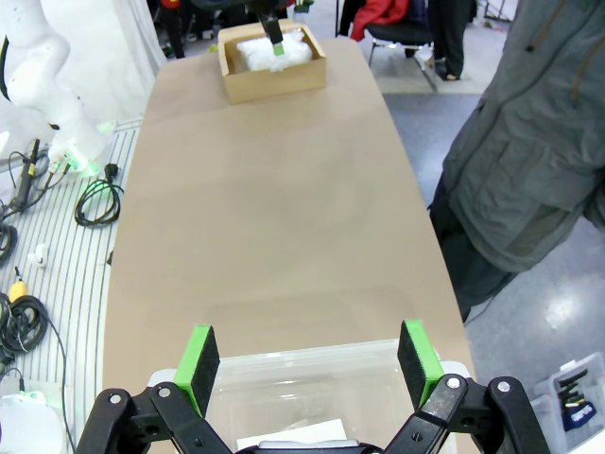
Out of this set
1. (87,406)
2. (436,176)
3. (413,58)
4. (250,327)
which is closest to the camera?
(250,327)

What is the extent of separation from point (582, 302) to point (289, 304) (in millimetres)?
1751

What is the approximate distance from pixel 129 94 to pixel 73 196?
1.314 meters

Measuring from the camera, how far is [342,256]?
571mm

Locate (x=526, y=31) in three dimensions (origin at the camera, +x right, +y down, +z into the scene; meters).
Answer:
(0.365, -0.330, 0.408)

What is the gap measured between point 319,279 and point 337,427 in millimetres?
234

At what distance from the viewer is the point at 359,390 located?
461 millimetres

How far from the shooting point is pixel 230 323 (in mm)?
520

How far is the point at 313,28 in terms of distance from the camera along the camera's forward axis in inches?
96.50

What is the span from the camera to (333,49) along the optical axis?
900 millimetres

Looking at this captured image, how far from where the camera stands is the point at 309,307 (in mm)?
528

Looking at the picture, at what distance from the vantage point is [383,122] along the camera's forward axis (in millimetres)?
731

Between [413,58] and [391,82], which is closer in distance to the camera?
[391,82]

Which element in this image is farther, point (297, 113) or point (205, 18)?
point (205, 18)

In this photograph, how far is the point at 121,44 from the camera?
153.1cm

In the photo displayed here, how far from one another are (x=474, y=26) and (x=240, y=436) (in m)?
3.935

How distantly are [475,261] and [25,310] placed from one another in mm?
1096

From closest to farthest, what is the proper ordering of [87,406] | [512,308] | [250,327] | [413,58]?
1. [250,327]
2. [87,406]
3. [512,308]
4. [413,58]

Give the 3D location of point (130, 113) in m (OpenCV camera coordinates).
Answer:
(-1.118, -0.780, 1.966)

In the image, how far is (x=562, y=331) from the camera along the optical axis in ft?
4.328

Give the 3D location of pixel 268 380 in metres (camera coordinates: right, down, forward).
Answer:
(-0.049, 0.212, 0.466)

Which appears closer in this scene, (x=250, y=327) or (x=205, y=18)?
(x=250, y=327)

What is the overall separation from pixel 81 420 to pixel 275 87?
34.35 inches
